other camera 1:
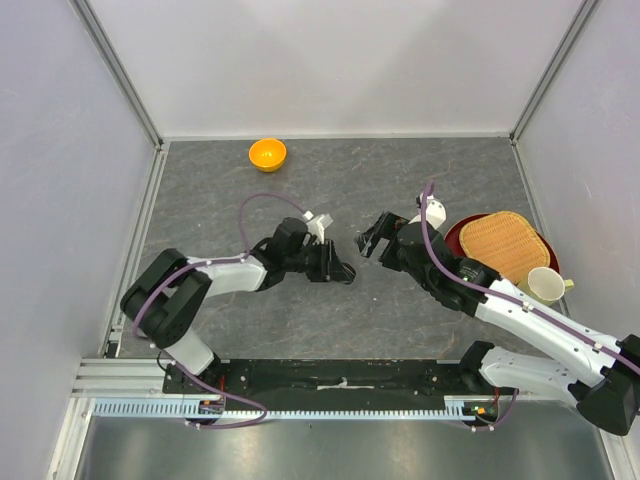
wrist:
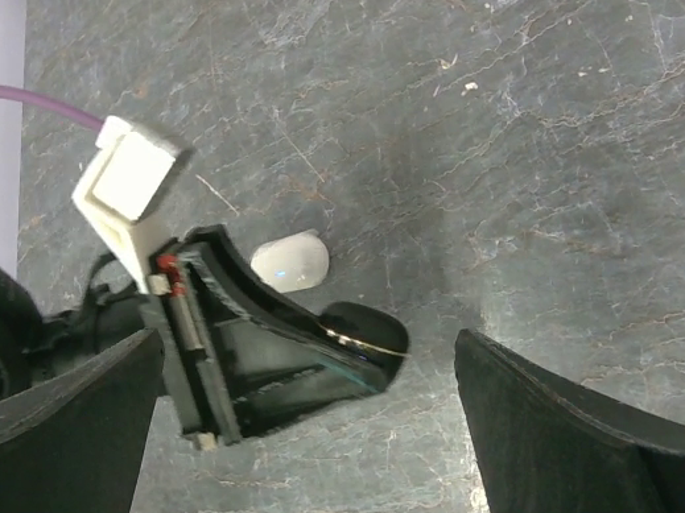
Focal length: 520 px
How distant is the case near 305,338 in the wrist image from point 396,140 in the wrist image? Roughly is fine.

around 17 centimeters

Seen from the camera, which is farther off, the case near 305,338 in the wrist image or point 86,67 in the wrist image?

point 86,67 in the wrist image

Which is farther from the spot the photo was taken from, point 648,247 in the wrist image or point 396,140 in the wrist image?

point 396,140 in the wrist image

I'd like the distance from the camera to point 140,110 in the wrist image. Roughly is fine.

around 52 centimeters

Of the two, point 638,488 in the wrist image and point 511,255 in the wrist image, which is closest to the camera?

point 638,488 in the wrist image

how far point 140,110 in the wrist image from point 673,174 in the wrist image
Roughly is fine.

around 47 centimeters

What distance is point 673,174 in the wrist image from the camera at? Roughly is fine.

around 27 centimeters

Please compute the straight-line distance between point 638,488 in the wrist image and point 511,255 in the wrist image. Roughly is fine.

around 26 centimeters

